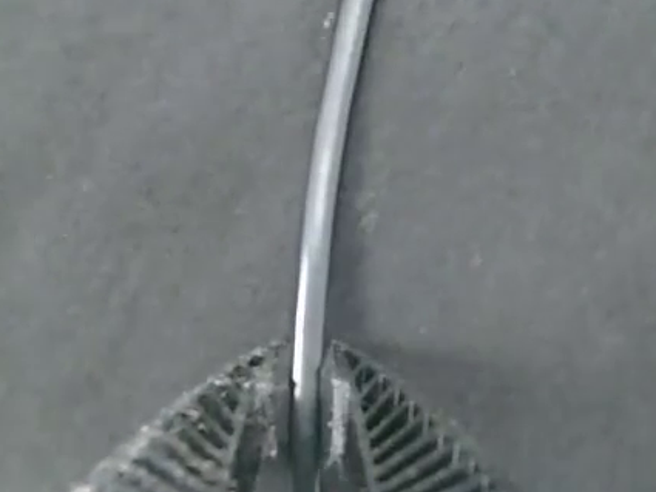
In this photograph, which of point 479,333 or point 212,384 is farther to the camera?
point 479,333

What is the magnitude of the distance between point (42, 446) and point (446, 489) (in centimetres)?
9.4

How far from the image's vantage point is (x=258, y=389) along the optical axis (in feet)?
0.382

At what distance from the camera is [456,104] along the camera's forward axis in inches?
5.25

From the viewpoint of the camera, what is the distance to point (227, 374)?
0.120 m

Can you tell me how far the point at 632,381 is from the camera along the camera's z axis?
5.43 inches

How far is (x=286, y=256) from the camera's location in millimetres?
141

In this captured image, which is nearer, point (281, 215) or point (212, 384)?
point (212, 384)

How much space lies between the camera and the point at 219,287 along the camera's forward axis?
142 millimetres

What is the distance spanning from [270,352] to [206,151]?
0.042m

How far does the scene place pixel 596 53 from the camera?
13.1 centimetres

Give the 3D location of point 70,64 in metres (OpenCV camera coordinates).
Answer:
(-0.049, -0.034, 0.138)

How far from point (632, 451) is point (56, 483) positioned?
0.121m

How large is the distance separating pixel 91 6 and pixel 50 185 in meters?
0.035

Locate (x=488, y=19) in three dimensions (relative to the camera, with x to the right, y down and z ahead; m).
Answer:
(0.030, -0.042, 0.132)

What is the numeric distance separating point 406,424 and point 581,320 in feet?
0.166

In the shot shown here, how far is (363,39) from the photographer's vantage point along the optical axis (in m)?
0.132

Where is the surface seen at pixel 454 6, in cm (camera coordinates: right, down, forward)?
(2.4, -4.5, 13.2)

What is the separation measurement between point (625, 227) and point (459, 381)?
4.5 cm

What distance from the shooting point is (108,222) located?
141 millimetres
